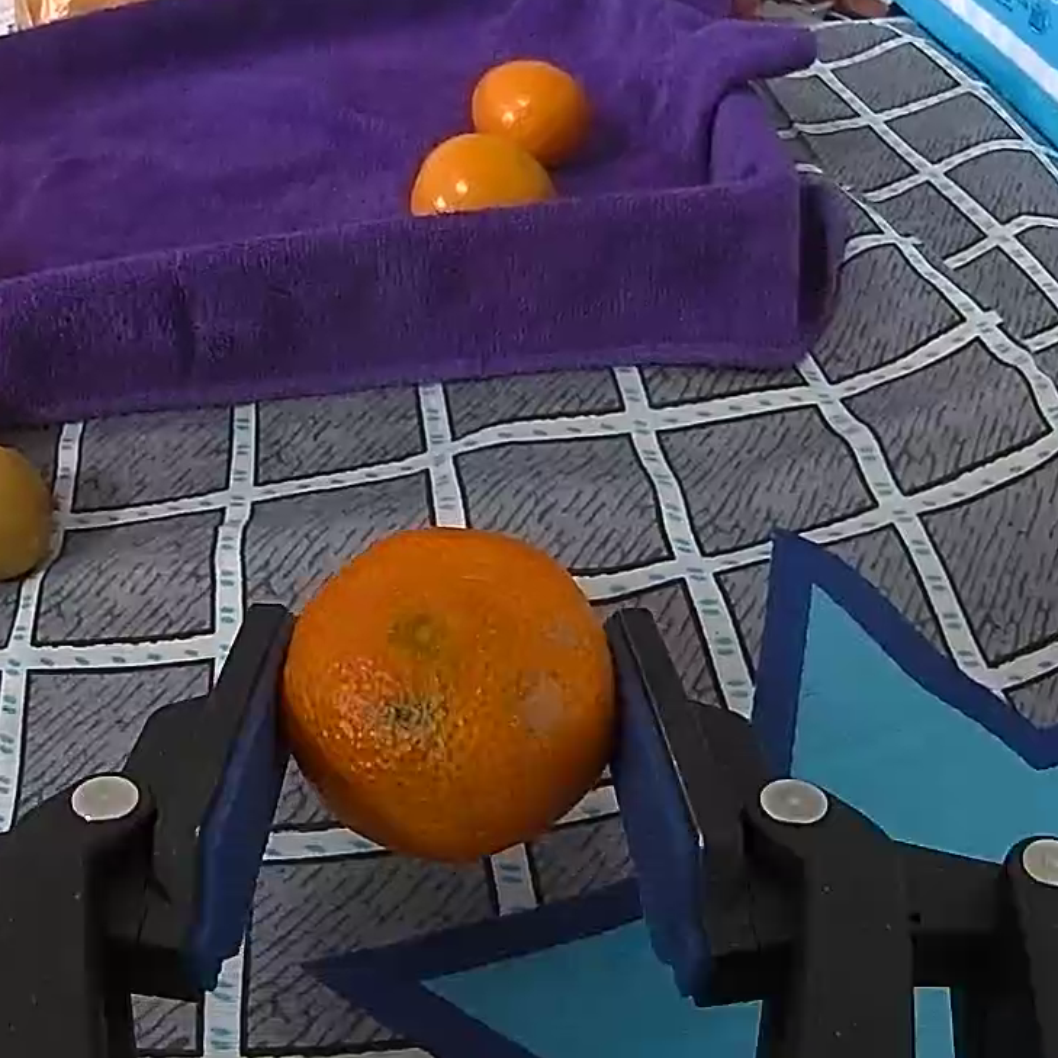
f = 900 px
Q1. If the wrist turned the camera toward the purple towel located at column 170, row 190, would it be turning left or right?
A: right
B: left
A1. B

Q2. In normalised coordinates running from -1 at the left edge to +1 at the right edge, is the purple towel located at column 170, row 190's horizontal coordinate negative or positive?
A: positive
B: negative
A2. B

